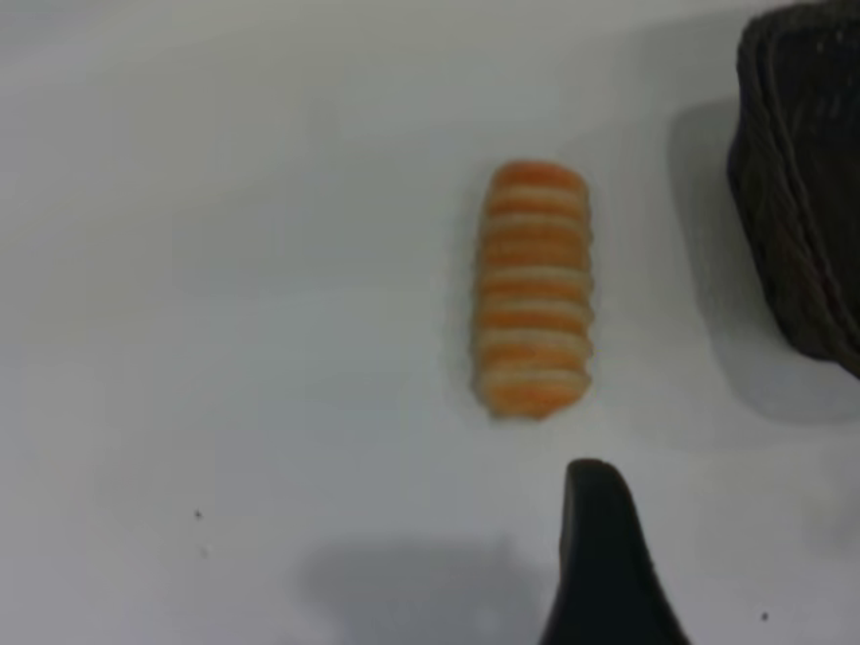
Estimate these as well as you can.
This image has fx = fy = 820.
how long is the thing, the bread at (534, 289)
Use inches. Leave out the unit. 5.8
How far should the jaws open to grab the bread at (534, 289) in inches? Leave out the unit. 2.5
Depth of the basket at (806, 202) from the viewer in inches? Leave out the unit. 16.1
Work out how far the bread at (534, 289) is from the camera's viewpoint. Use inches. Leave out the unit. 17.4
